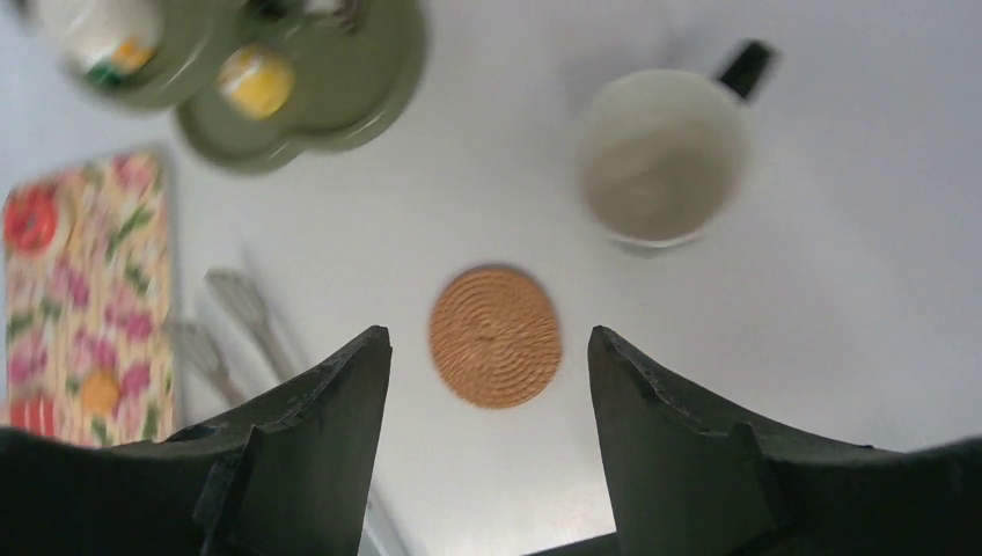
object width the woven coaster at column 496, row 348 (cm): 9.3
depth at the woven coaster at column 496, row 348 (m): 0.351
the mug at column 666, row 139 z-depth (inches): 10.1
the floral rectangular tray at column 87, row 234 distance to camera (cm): 47.5
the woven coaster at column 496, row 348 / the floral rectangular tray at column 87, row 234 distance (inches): 16.6
